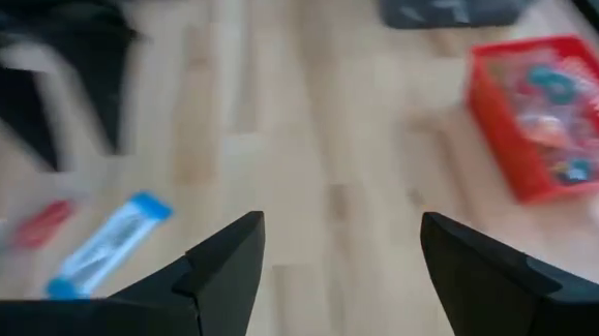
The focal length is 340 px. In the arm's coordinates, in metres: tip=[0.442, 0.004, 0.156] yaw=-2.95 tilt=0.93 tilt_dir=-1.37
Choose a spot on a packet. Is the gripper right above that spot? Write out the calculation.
Packet: pixel (106, 243)
Spot straight below the gripper: (337, 316)
Offset right in the picture ≈ -0.173 m
Offset up in the picture ≈ 0.048 m
Picture right, in the arm's axes = (cos(yaw), sin(yaw)) = (cos(-2.95), sin(-2.95)) = (-0.982, -0.190)
Picture up, in the arm's axes = (-sin(yaw), cos(yaw)) = (0.190, -0.982)
Move = offset right * picture right + offset up * picture up = -0.173 * (-0.982, -0.190) + 0.048 * (0.190, -0.982) = (0.179, -0.014) m
Target = tip + move = (0.442, 0.004) + (0.179, -0.014) = (0.621, -0.010) m
Length of the move = sqrt(0.179^2 + (-0.014)^2) = 0.180 m
Lined up (within 0.02 m)? 0.180 >= 0.02, so no
